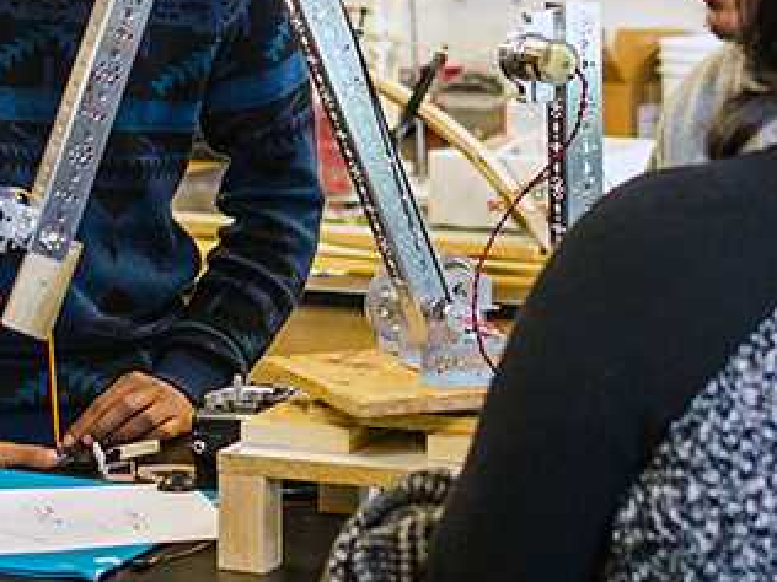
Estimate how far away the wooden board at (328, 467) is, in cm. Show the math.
Edges: (217, 468), (462, 462)
Physical size ~ 18.2 cm
Size in pixels = sqrt((462 - 217)**2 + (468 - 462)**2) = 245 px
Focal length ~ 2770 px
Depth = focal length * physical size / size in pixels = 2770 * 18.2 / 245 = 205.8 cm
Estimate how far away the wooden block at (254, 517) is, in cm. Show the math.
Edges: (250, 473), (250, 574)
Physical size ~ 7.6 cm
Size in pixels = 574 - 473 = 101 px
Depth = focal length * physical size / size in pixels = 2770 * 7.6 / 101 = 208.4 cm
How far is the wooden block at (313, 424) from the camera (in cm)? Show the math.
Edges: (243, 419), (369, 433)
Physical size ~ 9.6 cm
Size in pixels = sqrt((369 - 243)**2 + (433 - 419)**2) = 127 px
Depth = focal length * physical size / size in pixels = 2770 * 9.6 / 127 = 209.4 cm
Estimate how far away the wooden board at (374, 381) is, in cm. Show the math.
Edges: (268, 356), (466, 415)
Physical size ~ 15.7 cm
Size in pixels = sqrt((466 - 268)**2 + (415 - 356)**2) = 207 px
Depth = focal length * physical size / size in pixels = 2770 * 15.7 / 207 = 210.1 cm
